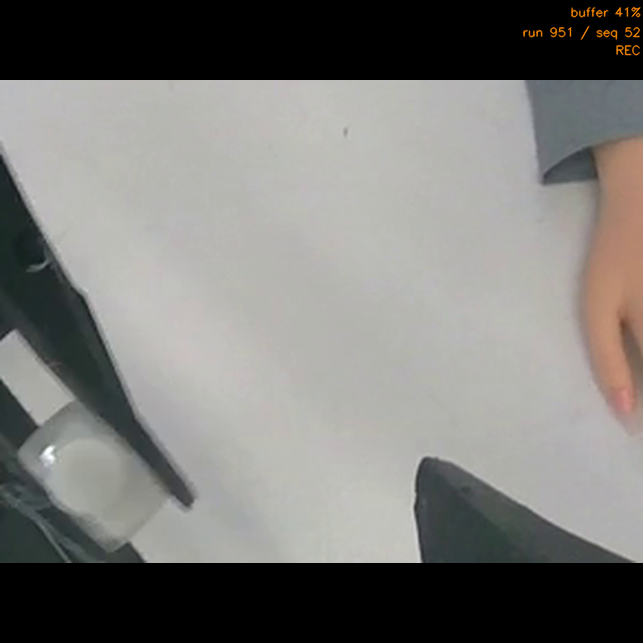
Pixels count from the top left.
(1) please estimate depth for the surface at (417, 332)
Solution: around 20.1 inches
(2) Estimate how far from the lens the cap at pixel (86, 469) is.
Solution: around 7.9 inches
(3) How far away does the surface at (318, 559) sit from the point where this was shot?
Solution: around 18.3 inches
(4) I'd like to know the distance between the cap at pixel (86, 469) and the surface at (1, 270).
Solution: around 2.0 inches
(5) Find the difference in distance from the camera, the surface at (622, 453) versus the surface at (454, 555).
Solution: around 14.1 inches
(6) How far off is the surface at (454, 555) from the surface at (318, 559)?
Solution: around 14.3 inches
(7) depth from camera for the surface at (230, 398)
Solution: around 19.9 inches
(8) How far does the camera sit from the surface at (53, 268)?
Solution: around 7.9 inches
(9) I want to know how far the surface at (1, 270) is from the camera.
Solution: around 7.6 inches
